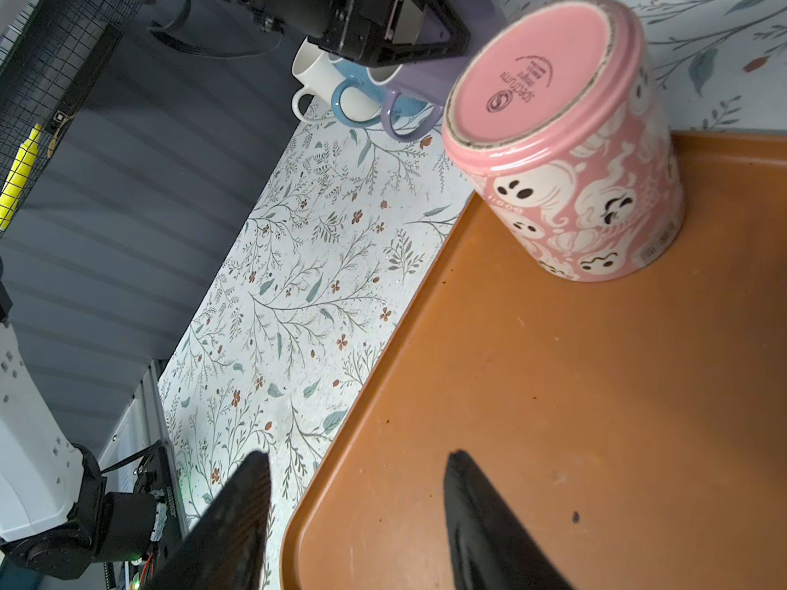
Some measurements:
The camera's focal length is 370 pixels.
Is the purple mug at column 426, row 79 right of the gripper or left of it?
Right.
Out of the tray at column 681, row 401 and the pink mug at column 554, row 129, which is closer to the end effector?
The pink mug.
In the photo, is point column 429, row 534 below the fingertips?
Yes.
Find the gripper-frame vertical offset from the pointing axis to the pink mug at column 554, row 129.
Up by 6.6 cm.
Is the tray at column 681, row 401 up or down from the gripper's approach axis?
Down.
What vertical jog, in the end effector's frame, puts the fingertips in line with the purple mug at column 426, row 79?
Up by 7.6 cm.
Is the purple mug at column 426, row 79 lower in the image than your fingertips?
No.
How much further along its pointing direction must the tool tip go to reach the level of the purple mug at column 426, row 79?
24.0 cm.
